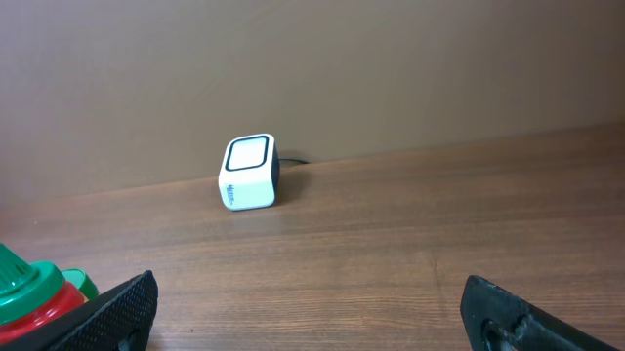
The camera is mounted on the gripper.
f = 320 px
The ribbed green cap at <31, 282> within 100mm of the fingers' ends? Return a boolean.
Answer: false
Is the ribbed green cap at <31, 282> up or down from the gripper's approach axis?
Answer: down
